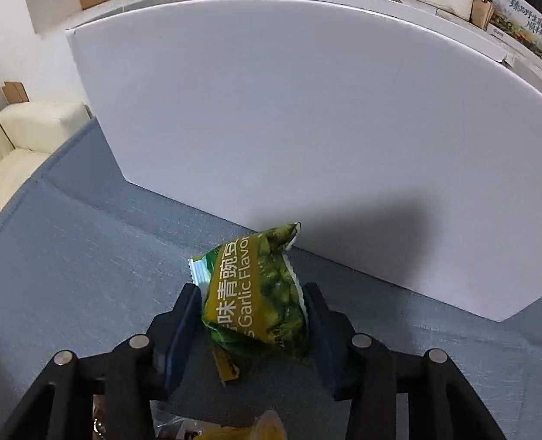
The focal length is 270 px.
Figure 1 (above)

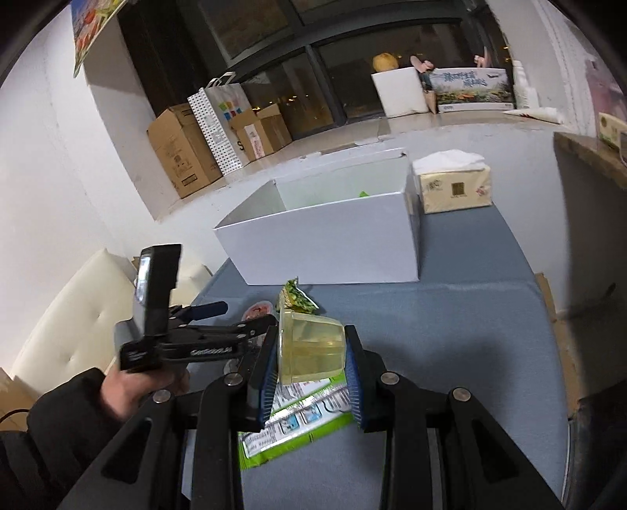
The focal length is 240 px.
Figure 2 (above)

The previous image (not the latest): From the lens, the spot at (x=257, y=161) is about 105 mm away.
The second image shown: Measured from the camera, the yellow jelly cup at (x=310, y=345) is 98 mm away.
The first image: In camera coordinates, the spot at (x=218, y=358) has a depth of 102 mm.
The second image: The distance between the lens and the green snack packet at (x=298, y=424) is 181 mm.
